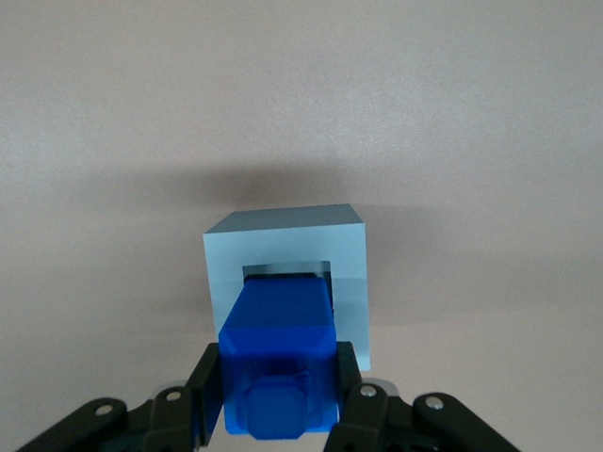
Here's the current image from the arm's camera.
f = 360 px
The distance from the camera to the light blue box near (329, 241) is 200 mm.
